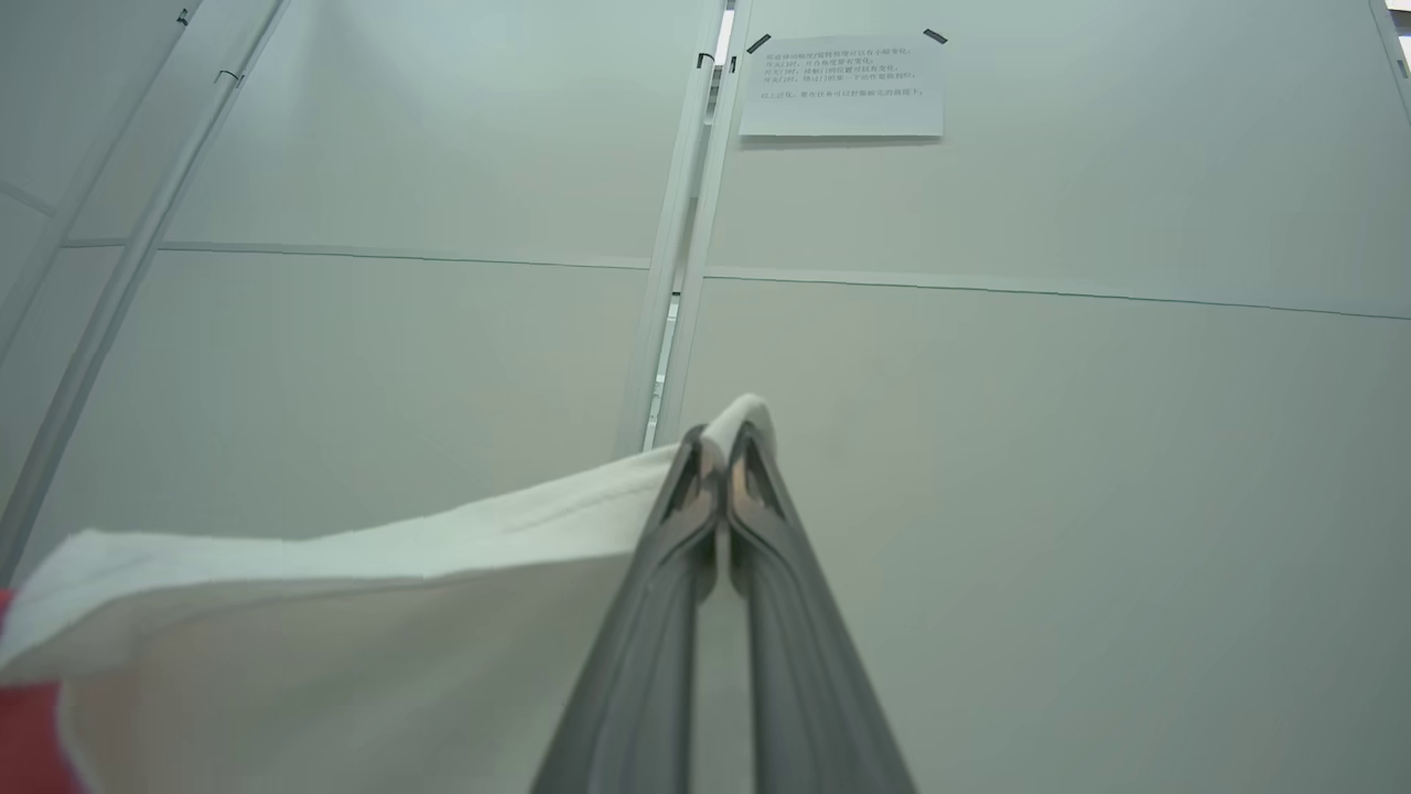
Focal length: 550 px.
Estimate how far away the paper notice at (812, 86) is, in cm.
92.4
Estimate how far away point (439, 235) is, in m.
0.946
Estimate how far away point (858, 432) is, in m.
0.718
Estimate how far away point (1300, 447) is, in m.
0.617
